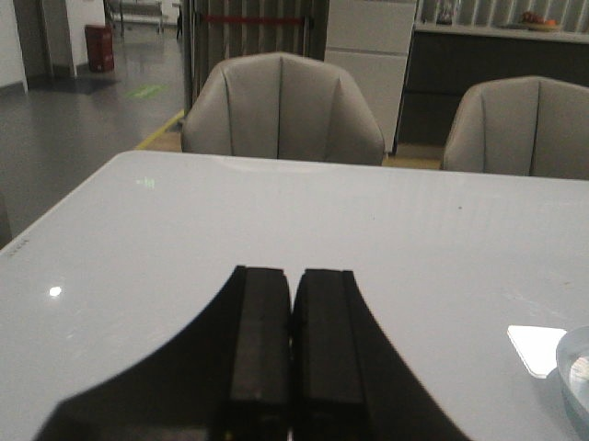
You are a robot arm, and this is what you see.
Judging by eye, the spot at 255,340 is 8.5 cm from the camera.
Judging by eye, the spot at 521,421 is 35.9 cm from the camera.
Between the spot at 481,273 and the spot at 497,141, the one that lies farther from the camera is the spot at 497,141.
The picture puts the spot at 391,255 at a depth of 59.0 cm.
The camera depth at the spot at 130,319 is 44.5 cm.
